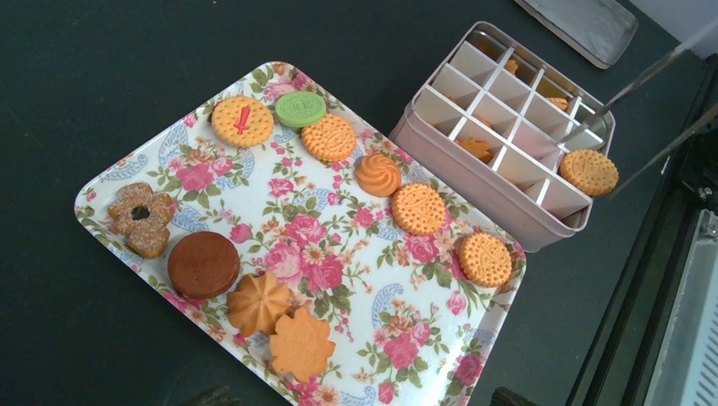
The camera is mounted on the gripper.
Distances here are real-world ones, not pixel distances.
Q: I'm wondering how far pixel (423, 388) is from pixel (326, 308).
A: Approximately 9.1 cm
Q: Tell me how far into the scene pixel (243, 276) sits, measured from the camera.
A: Approximately 25.7 cm
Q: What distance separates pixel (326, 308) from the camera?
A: Approximately 26.7 cm
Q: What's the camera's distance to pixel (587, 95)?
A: Approximately 38.8 cm
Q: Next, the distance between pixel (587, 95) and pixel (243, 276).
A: Approximately 38.6 cm
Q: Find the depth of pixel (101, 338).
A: Approximately 22.2 cm
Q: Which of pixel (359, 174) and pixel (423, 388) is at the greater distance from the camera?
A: Pixel (359, 174)
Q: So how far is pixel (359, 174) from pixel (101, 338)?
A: Approximately 21.3 cm
